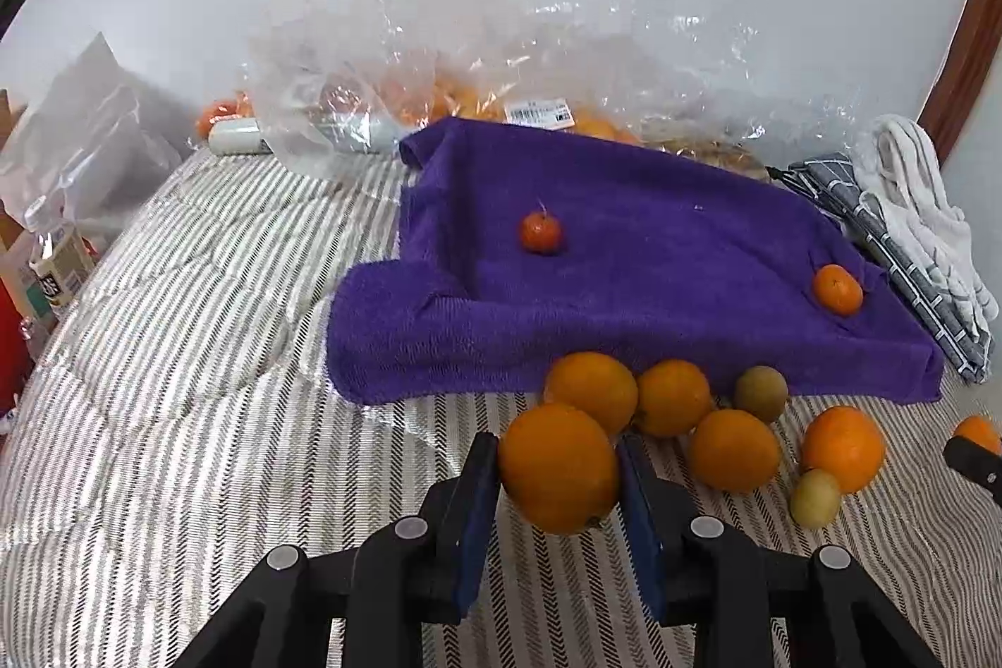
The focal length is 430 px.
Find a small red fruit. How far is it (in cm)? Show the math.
Position in the image: (541, 232)
Endpoints: (537, 210), (544, 254)
Span in pixels = √((544 − 537)² + (254 − 210)²) = 45 px
Physical span ≈ 2.4 cm
Distance from the camera = focal length × physical span / span in pixels = 430 × 2.4 / 45 = 22.9 cm
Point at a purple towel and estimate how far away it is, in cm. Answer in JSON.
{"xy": [635, 276], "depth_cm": 24.4}
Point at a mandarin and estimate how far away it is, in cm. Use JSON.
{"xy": [838, 290], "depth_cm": 25.9}
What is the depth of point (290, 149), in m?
0.196
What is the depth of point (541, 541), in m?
0.133
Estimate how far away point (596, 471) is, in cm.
10.4
